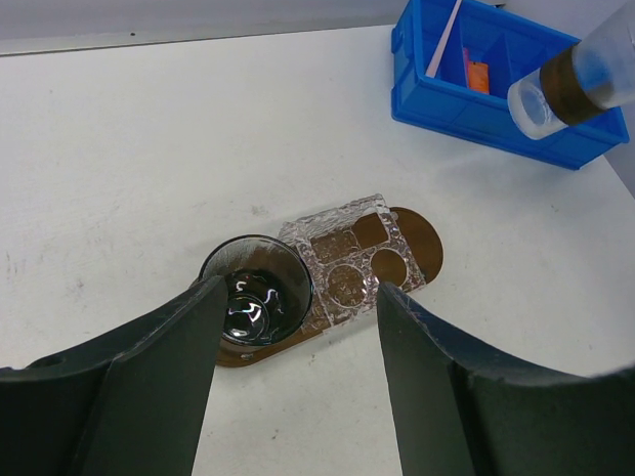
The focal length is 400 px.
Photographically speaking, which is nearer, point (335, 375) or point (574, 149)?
point (335, 375)

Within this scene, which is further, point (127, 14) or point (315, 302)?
point (127, 14)

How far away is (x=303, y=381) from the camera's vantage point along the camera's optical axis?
0.402 metres

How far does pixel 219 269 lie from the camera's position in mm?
306

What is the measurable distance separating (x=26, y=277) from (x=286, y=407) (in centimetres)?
27.1

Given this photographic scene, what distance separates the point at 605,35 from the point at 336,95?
31.7 cm

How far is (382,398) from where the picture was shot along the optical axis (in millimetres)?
418

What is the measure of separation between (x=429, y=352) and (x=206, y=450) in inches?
13.41

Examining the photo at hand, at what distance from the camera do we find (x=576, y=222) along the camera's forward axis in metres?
0.611

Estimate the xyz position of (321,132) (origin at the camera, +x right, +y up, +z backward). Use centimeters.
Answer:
(0.5, 13.9, -53.2)

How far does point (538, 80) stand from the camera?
380 millimetres

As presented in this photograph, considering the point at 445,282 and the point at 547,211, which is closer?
the point at 445,282

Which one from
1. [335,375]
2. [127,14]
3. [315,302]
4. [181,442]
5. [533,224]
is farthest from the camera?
[533,224]

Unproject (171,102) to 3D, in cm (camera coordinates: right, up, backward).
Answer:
(-17.6, 16.3, -48.3)

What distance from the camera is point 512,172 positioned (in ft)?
2.009

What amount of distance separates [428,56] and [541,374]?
2.141 ft

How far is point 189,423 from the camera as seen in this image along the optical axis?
0.110 metres

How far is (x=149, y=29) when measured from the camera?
20.92 inches

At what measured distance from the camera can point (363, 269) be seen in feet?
1.150

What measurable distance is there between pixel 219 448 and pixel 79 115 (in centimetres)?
38.0

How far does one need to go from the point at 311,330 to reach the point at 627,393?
37.4 cm

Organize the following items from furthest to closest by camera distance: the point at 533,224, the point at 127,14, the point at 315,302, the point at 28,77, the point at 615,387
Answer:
the point at 533,224
the point at 127,14
the point at 28,77
the point at 315,302
the point at 615,387

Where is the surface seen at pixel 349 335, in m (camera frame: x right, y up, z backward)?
(0.035, -0.105, -0.435)
